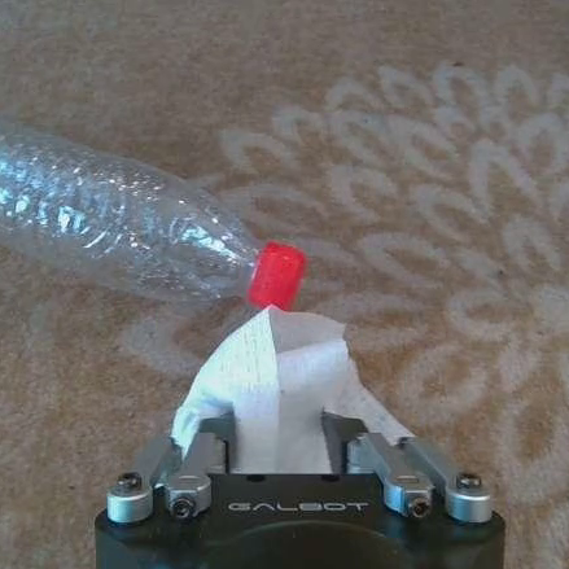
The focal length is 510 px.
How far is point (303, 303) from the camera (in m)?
0.274
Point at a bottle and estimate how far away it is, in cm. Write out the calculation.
Pixel: (113, 219)
Edges: (59, 265), (100, 152)
Size in pixels = √((100 − 59)² + (265 − 152)²) = 120 px
Actual size ≈ 5.8 cm
Depth = focal length × actual size / size in pixels = 510 × 5.8 / 120 = 24.6 cm
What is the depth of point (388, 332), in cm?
26.7
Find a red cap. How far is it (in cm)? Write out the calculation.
Pixel: (280, 270)
Edges: (256, 270), (299, 284)
Size in pixels = √((299 − 256)² + (284 − 270)²) = 45 px
Actual size ≈ 2.1 cm
Depth = focal length × actual size / size in pixels = 510 × 2.1 / 45 = 23.8 cm
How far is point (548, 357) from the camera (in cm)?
26.2
